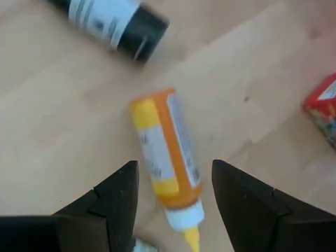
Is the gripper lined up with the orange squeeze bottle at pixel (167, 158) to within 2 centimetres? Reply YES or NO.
YES.
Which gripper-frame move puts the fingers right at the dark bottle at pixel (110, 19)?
3.5 centimetres left, 7.0 centimetres up and 5.2 centimetres forward.
